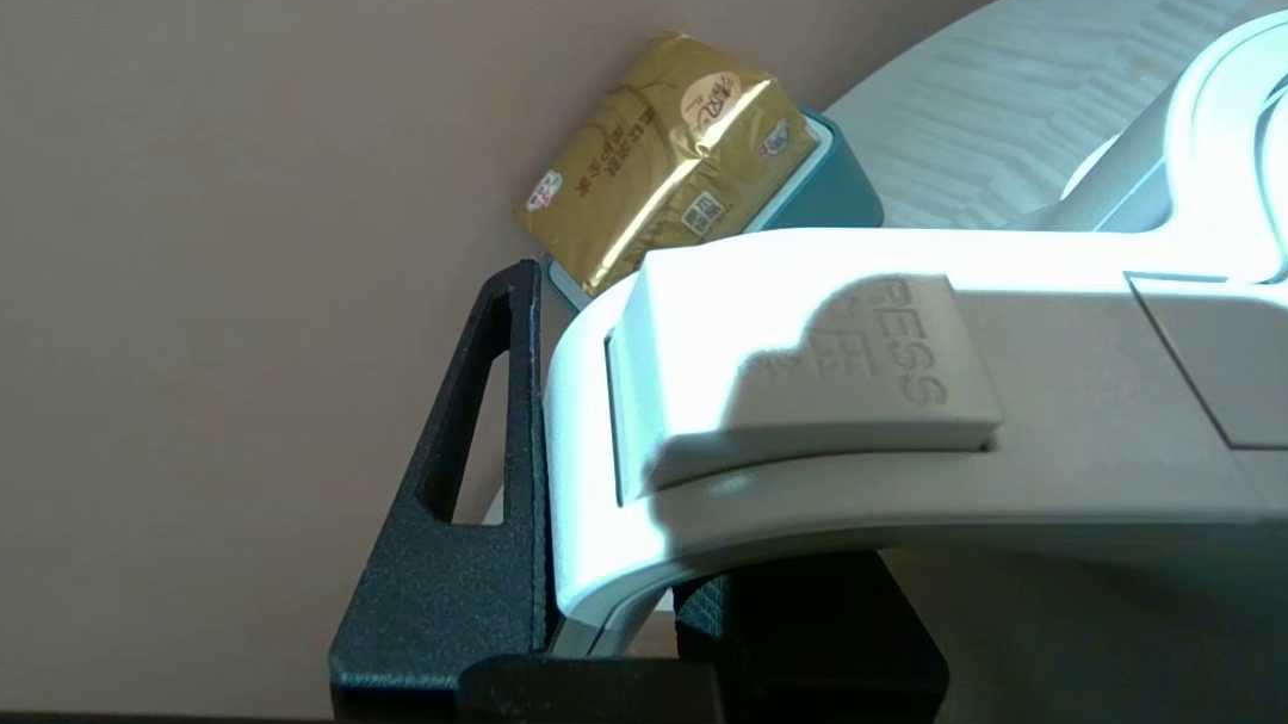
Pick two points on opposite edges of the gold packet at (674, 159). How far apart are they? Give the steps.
Real span ≈ 14.4 cm
Opposite edges: (571, 276), (756, 69)
Span in pixels = sqrt((756 - 571)^2 + (276 - 69)^2) = 278 px
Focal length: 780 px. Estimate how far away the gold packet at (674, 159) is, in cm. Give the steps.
Depth = focal length * real span / span in pixels = 780 * 14.4 / 278 = 40.4 cm
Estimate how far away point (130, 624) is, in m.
0.51
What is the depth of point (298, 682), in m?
0.64
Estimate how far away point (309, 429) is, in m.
0.50
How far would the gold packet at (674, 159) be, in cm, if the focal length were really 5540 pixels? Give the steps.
Depth = focal length * real span / span in pixels = 5540 * 14.4 / 278 = 287.0 cm
